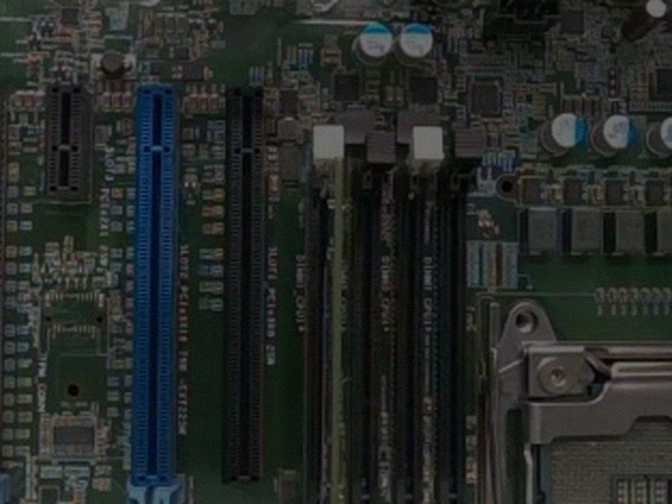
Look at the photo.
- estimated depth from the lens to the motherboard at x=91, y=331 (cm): 20
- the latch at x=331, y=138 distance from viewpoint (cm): 19
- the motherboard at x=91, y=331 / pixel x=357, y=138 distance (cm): 8
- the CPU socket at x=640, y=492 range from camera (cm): 20
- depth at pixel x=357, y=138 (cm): 20
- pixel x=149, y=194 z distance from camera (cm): 19
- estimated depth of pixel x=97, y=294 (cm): 20
